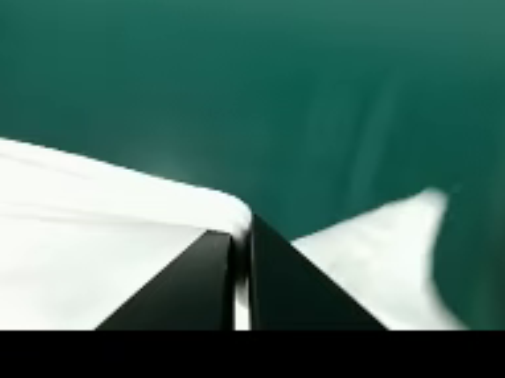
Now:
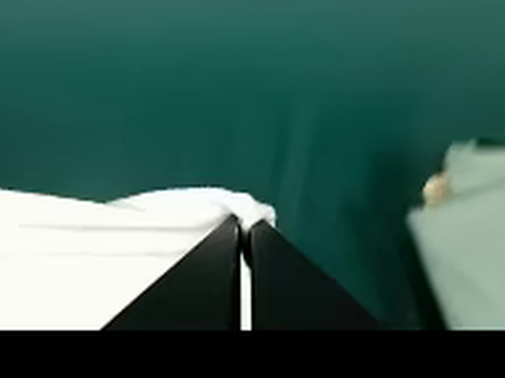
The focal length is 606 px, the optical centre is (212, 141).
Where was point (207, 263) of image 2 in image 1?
on the gripper
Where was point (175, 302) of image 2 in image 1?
on the gripper
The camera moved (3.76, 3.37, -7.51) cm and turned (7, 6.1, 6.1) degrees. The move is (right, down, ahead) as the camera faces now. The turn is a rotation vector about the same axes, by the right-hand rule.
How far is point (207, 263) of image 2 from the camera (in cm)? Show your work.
In image 1: it moves with the camera, so can't triangulate
Estimated depth ≈ 13.3 cm
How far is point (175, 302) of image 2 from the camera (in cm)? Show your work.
In image 1: it moves with the camera, so can't triangulate
Estimated depth ≈ 11.3 cm
